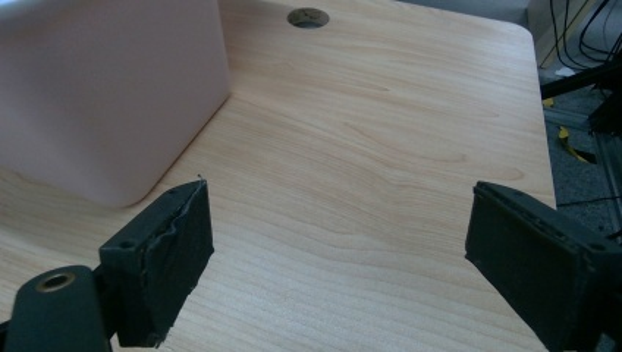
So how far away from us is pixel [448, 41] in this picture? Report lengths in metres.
0.345

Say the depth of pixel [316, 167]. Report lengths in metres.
0.235

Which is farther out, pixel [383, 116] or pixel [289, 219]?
pixel [383, 116]

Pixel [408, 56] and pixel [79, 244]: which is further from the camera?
pixel [408, 56]

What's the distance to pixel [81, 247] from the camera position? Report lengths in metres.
0.194

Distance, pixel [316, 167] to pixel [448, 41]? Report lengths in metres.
0.230

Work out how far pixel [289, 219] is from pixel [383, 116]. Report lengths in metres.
0.125

